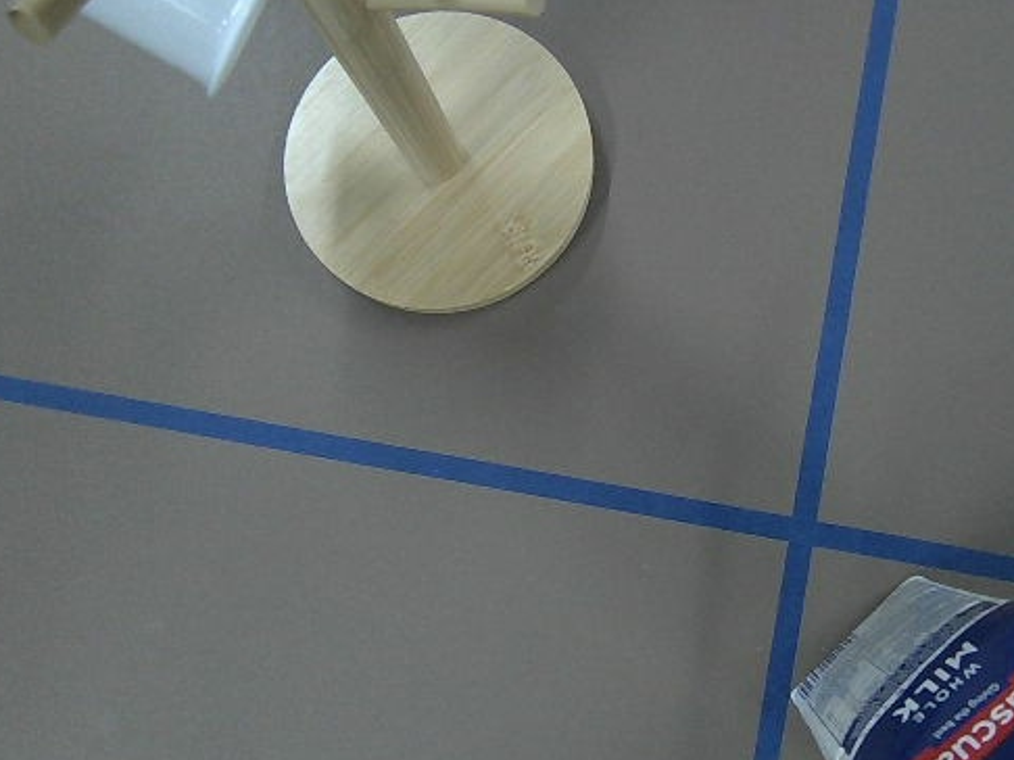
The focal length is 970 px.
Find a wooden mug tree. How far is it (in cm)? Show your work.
Location: (441, 168)
Endpoints: (295, 113), (557, 64)
Span in pixels = sqrt((557 - 295)^2 + (113 - 64)^2) = 267 px
True span: about 11.0 cm
Depth = focal length * true span / span in pixels = 970 * 11.0 / 267 = 40.0 cm
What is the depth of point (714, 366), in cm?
39.6
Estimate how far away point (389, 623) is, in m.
0.39
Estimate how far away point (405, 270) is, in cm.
39.0
